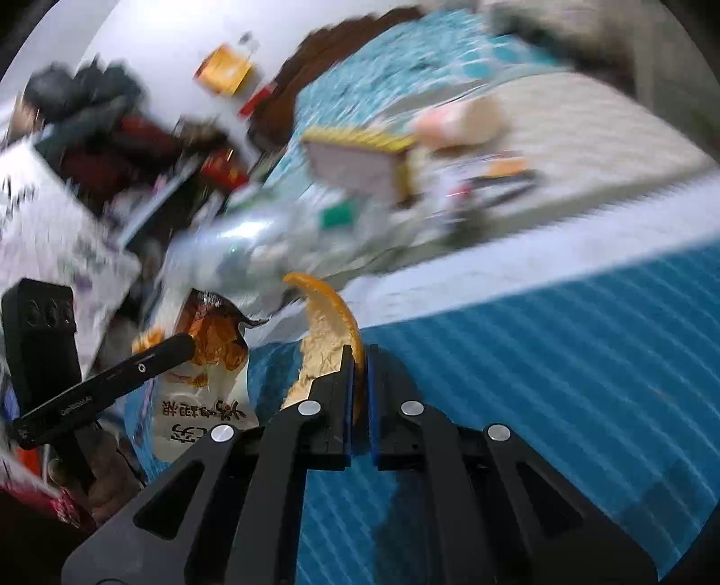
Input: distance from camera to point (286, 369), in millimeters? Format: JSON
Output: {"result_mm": 199}
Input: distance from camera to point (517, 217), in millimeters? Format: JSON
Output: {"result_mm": 155}
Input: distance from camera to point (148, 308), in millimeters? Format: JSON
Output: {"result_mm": 1030}
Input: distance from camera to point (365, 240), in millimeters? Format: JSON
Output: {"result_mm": 228}
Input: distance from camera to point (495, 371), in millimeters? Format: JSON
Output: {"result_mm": 112}
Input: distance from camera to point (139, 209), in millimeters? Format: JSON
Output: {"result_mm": 1217}
